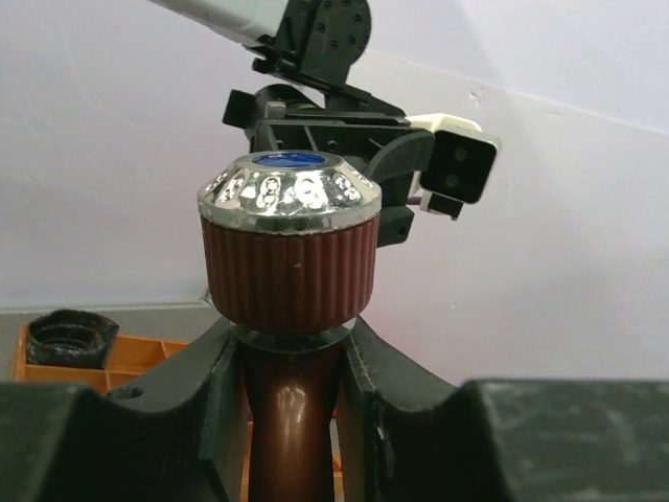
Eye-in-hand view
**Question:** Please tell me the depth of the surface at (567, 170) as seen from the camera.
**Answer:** About 70.2 centimetres from the camera.

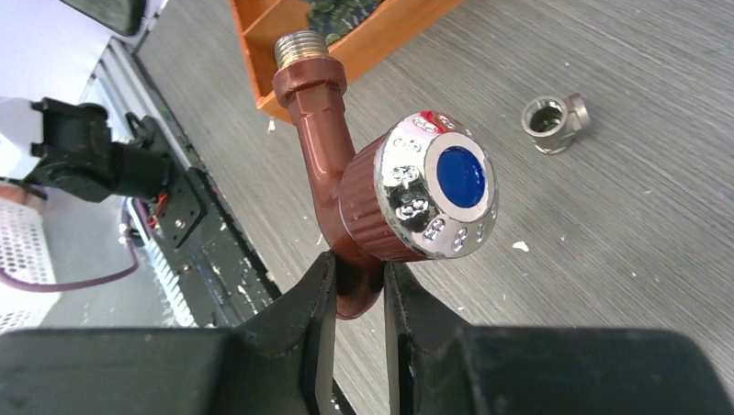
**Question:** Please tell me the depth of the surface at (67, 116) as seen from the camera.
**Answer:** About 39.3 centimetres from the camera.

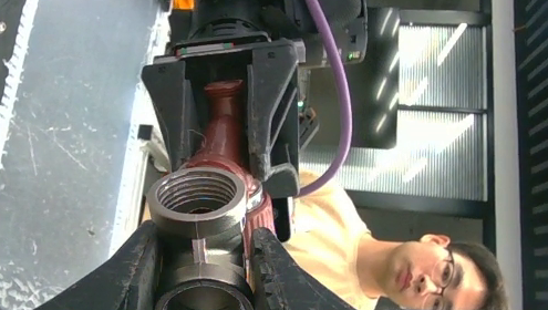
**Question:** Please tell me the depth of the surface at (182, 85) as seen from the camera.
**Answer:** About 22.4 centimetres from the camera.

